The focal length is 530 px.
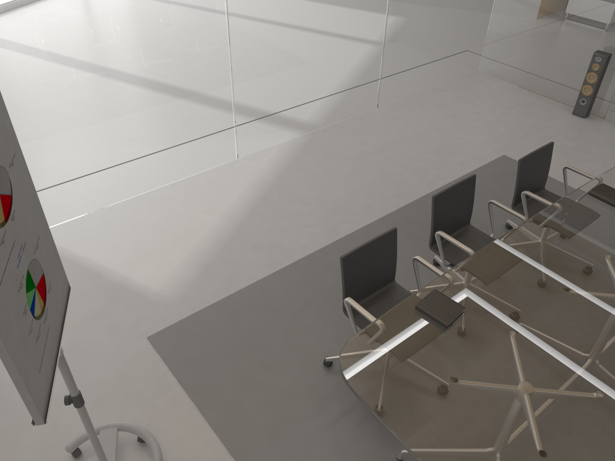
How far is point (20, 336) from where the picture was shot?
1644 millimetres

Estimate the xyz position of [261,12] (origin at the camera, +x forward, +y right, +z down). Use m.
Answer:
(4.48, -0.39, -1.83)

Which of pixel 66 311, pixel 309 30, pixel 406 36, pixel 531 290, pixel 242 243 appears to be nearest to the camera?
pixel 66 311

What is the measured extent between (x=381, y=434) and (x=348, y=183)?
8.10 ft

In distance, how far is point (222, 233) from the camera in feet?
13.9

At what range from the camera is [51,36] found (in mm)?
3557

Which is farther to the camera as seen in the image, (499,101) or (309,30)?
(499,101)

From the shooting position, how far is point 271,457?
2763 mm

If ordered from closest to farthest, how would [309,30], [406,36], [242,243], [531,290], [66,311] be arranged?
[66,311] → [531,290] → [242,243] → [309,30] → [406,36]

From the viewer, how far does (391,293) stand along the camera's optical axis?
3.13m

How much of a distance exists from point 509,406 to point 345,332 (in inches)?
54.0

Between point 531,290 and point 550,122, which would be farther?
point 550,122

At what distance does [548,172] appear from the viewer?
3.94 meters

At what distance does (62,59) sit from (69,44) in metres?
0.11

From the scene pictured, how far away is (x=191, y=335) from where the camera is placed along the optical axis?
339 cm

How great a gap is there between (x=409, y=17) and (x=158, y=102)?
9.61 feet

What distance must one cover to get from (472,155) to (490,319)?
3.02 metres

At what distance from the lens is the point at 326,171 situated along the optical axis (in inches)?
196

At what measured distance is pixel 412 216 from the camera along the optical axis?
4.44 m

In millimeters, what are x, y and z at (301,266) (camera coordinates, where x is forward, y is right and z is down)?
(3929, -47, 264)

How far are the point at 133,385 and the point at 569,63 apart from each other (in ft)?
18.6

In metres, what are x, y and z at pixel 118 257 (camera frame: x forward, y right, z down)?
(3.98, -1.41, 0.20)

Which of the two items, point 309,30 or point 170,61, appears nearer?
point 170,61
